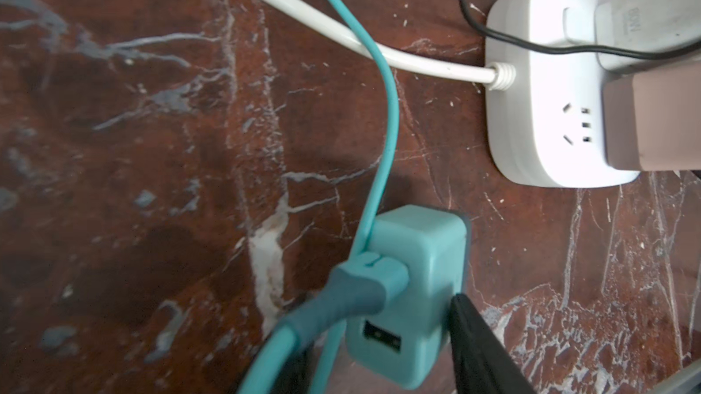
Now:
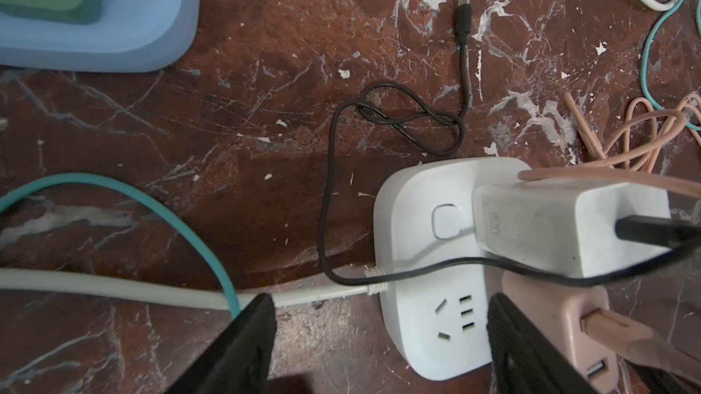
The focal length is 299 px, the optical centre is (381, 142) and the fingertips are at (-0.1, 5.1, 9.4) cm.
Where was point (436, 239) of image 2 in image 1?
[565, 38]
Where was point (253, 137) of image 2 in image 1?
out of view
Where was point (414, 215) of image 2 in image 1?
[548, 8]
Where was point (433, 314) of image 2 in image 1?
[562, 112]
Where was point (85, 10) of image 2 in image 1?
out of view
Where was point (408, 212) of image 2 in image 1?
[542, 3]
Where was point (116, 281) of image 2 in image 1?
out of view
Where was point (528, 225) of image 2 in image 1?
out of view
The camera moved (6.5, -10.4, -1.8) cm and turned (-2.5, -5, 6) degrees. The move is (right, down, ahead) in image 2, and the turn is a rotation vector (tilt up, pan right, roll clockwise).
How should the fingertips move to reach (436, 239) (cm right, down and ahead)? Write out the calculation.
Same point in image 1: (565, 38)
Lens distortion: small
With the camera's turn undone = (565, 38) rotated by (2.5, 5, -6) degrees = (593, -5)
Shift in y = -5 - 239 = -244 px
Pixels from centre = -5 - 142 = -147 px
Depth = (focal length * move down - pixels from centre * move ahead) / shift = (299 * (-10.4) - (-147) * (-1.8)) / (-244) = (-3109.6 - 264.6) / (-244) = -3374.2 / (-244) = 13.8 cm
Right of the camera: about 2.5 cm
Down from the camera: about 4.3 cm
Offset = (right, down, depth) - fingertips = (2.5, 4.3, 13.8) - (-0.1, 5.1, 9.4) = (2.6, -0.8, 4.4) cm
Would the fingertips close on that exact spot? no
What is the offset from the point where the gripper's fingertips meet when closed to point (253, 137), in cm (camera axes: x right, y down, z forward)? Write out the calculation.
Same point in image 1: out of view, so can't triangulate
Estimated depth: about 14.7 cm
Right of the camera = (x - centre x) * depth / focal length = (253 - 381) * 14.7 / 299 = -6.3 cm
Down from the camera = (y - centre y) * depth / focal length = (137 - 142) * 14.7 / 299 = -0.2 cm
Offset = (right, down, depth) - fingertips = (-6.3, -0.2, 14.7) - (-0.1, 5.1, 9.4) = (-6.2, -5.3, 5.3) cm
Would the fingertips close on that exact spot? no
